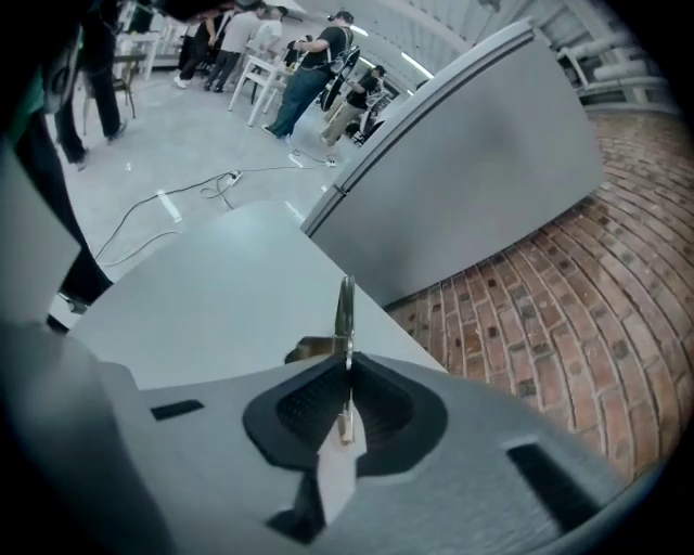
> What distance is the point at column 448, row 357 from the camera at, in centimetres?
42.7 cm.
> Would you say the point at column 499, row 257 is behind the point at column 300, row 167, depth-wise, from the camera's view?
Nope.
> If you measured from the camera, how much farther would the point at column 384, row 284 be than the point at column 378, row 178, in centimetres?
25.8 cm.
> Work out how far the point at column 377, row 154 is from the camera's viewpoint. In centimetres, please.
40.4 cm.
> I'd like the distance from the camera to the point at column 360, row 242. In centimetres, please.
61.3 cm.
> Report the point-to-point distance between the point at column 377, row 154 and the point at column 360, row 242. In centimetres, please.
30.8 cm.
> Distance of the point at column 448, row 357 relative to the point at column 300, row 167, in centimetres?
216.5 cm.
